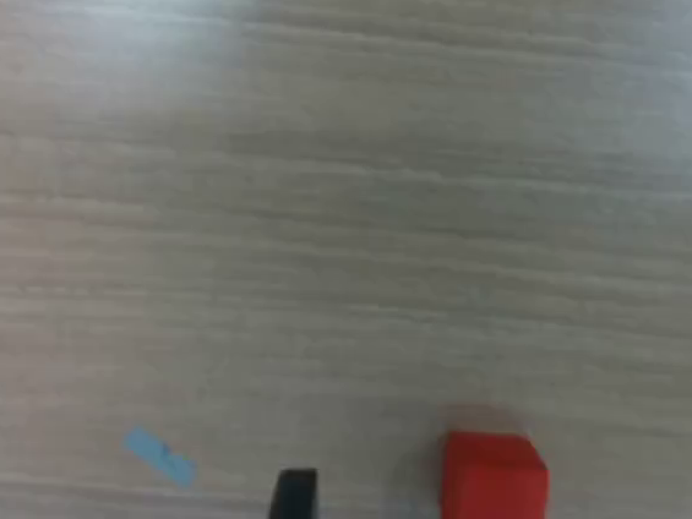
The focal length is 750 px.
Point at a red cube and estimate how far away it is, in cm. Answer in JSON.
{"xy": [496, 479], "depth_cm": 20.3}
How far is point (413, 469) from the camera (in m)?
0.229
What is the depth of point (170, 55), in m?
0.208
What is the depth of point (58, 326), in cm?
21.9
